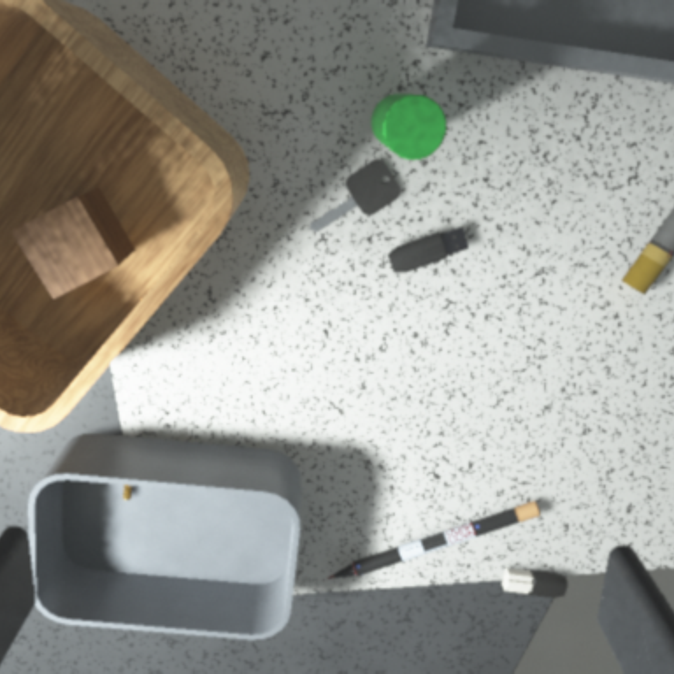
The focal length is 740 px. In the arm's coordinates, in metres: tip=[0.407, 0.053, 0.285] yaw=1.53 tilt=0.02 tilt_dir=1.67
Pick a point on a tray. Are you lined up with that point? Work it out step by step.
Tray: pixel (165, 536)
Spot straight below the gripper: (315, 258)
Offset right in the picture ≈ -0.086 m
Offset up in the picture ≈ -0.173 m
Picture right, in the arm's axes = (cos(yaw), sin(yaw)) = (cos(1.53), sin(1.53)) = (0.041, 0.999)
Picture up, in the arm's axes = (-sin(yaw), cos(yaw)) = (-0.999, 0.041)
Move = offset right × picture right + offset up × picture up = -0.086 × (0.041, 0.999) + (-0.173) × (-0.999, 0.041) = (0.169, -0.093) m
New position = tip + move = (0.407, 0.053) + (0.169, -0.093) = (0.576, -0.040) m
Length of the move = √(0.169² + (-0.093)²) = 0.193 m
Lined up (within 0.02 m)? 0.193 ≥ 0.02, so no
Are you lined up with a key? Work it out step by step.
Key: pixel (364, 193)
Spot straight below the gripper: (315, 258)
Offset right in the picture ≈ 0.024 m
Offset up in the picture ≈ 0.034 m
Picture right, in the arm's axes = (cos(yaw), sin(yaw)) = (cos(1.53), sin(1.53)) = (0.041, 0.999)
Picture up, in the arm's axes = (-sin(yaw), cos(yaw)) = (-0.999, 0.041)
Move = offset right × picture right + offset up × picture up = 0.024 × (0.041, 0.999) + 0.034 × (-0.999, 0.041) = (-0.033, 0.025) m
New position = tip + move = (0.407, 0.053) + (-0.033, 0.025) = (0.374, 0.078) m
Length of the move = √((-0.033)² + 0.025²) = 0.041 m
Lined up (within 0.02 m)? 0.041 ≥ 0.02, so no
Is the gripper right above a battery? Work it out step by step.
Battery: pixel (662, 246)
Spot straight below the gripper: (315, 258)
Offset right in the picture ≈ 0.177 m
Offset up in the picture ≈ 0.013 m
Picture right, in the arm's axes = (cos(yaw), sin(yaw)) = (cos(1.53), sin(1.53)) = (0.041, 0.999)
Picture up, in the arm's axes = (-sin(yaw), cos(yaw)) = (-0.999, 0.041)
Move = offset right × picture right + offset up × picture up = 0.177 × (0.041, 0.999) + 0.013 × (-0.999, 0.041) = (-0.006, 0.177) m
New position = tip + move = (0.407, 0.053) + (-0.006, 0.177) = (0.401, 0.230) m
Length of the move = √((-0.006)² + 0.177²) = 0.177 m
Lined up (within 0.02 m)? 0.177 ≥ 0.02, so no
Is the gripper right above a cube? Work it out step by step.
Cube: pixel (74, 243)
Spot straight below the gripper: (315, 258)
Offset right in the picture ≈ -0.116 m
Offset up in the picture ≈ 0.012 m
Picture right, in the arm's axes = (cos(yaw), sin(yaw)) = (cos(1.53), sin(1.53)) = (0.041, 0.999)
Picture up, in the arm's axes = (-sin(yaw), cos(yaw)) = (-0.999, 0.041)
Move = offset right × picture right + offset up × picture up = -0.116 × (0.041, 0.999) + 0.012 × (-0.999, 0.041) = (-0.017, -0.115) m
New position = tip + move = (0.407, 0.053) + (-0.017, -0.115) = (0.390, -0.062) m
Length of the move = √((-0.017)² + (-0.115)²) = 0.116 m
Lined up (within 0.02 m)? 0.116 ≥ 0.02, so no
